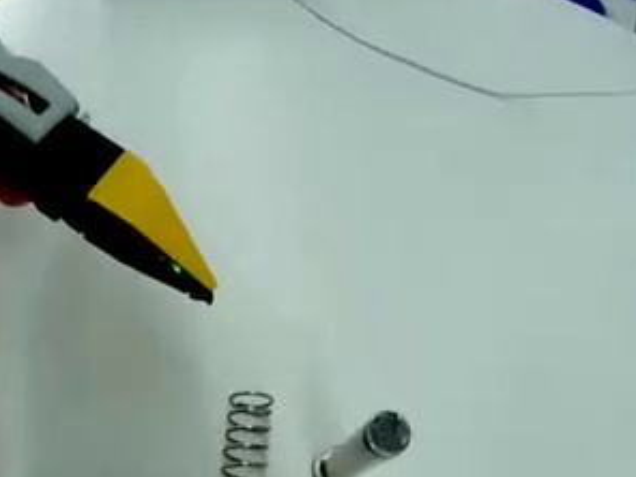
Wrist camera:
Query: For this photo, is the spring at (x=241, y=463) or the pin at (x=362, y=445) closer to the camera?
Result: the pin
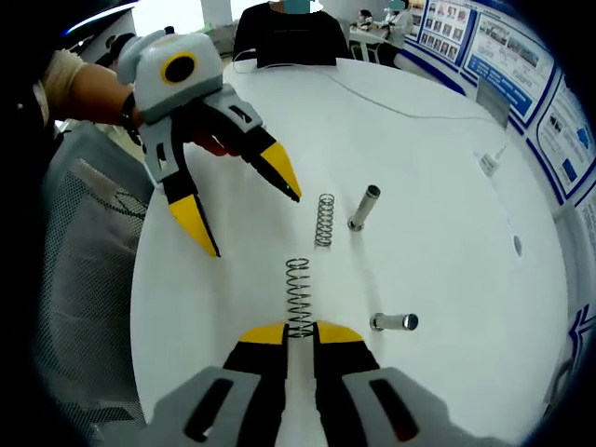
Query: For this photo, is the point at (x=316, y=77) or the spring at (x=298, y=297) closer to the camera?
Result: the spring at (x=298, y=297)
